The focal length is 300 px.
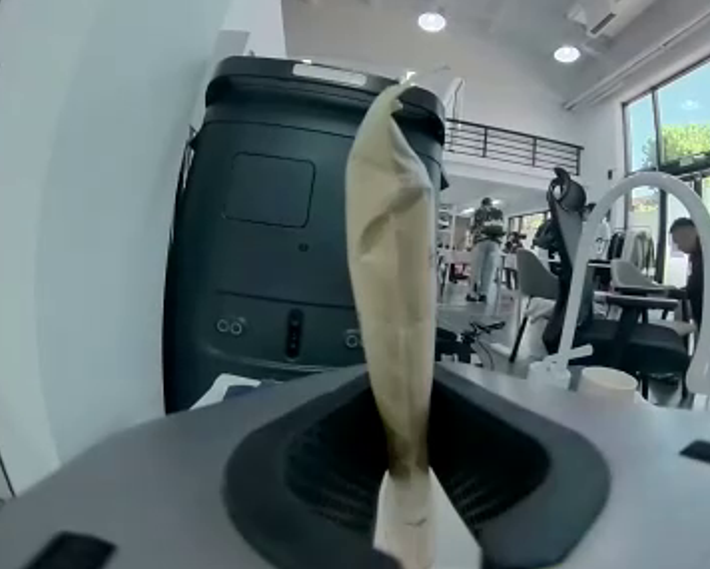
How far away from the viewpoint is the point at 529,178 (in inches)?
197.59

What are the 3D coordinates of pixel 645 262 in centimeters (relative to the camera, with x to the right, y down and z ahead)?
(474.8, -12.8, 365.2)

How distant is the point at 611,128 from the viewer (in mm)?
4179

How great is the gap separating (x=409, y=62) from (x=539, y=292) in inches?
201.47

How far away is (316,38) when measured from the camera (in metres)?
4.444

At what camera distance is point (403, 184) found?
73mm

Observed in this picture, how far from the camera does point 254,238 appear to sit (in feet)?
1.702

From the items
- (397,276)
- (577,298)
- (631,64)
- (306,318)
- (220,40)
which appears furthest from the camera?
(631,64)

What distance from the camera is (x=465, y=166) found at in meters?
5.058

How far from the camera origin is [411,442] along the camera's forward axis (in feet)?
0.323

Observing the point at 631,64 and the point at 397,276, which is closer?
the point at 397,276

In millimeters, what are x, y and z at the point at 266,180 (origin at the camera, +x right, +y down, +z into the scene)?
(-160, -177, 506)

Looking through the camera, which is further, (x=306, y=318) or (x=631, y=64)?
(x=631, y=64)

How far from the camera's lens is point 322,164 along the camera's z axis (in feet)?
1.662

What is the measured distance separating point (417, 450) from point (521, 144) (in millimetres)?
6486

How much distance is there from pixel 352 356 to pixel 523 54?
22.278 feet

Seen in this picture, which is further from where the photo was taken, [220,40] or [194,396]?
[220,40]

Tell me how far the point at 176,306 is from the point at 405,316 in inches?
22.50

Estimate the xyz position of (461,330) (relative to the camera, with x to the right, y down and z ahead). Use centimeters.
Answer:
(40.6, 18.8, 113.2)

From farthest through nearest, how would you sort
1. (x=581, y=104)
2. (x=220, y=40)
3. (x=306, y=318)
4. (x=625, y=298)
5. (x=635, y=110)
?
(x=581, y=104), (x=635, y=110), (x=220, y=40), (x=625, y=298), (x=306, y=318)

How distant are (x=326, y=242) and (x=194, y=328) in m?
0.288

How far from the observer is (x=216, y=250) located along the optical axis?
1.716ft

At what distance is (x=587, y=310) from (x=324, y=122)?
1.195m
